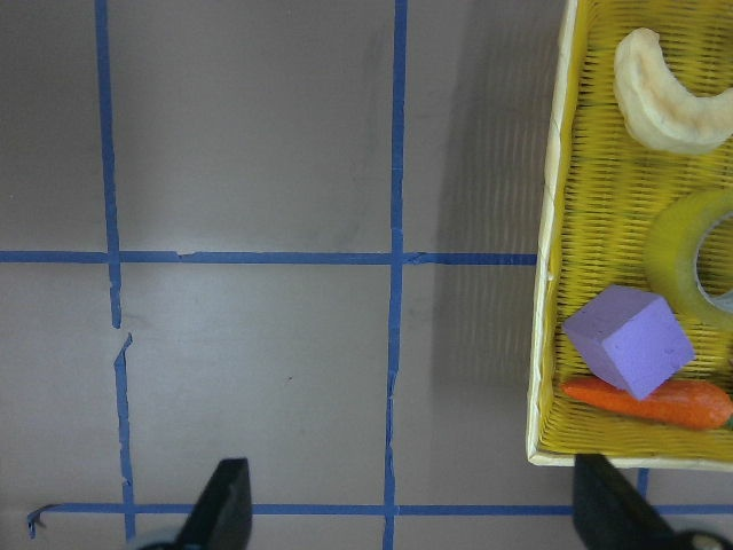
Seen from the hand camera, aiming at the tape seen at <680, 229> calls for a shift up.
Aligning the TCP with the tape seen at <680, 229> requires a shift to the right.
In the gripper's forward direction, the gap from the tips to the tape seen at <680, 229> measures 0.26 metres.
